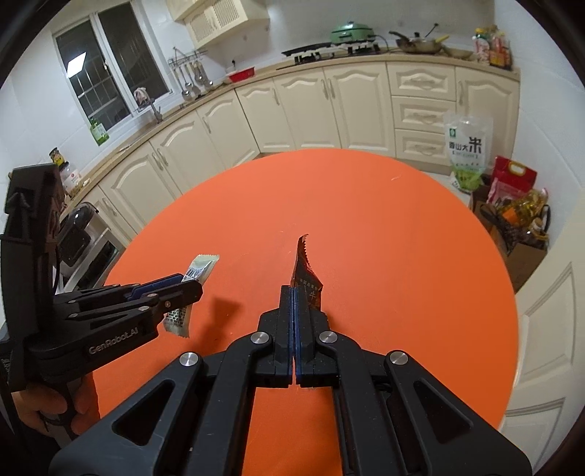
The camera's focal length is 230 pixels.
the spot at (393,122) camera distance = 1.175 meters.
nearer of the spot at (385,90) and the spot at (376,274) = The spot at (376,274).
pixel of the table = (402,256)
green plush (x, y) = Not in this picture.
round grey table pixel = No round grey table in this image.
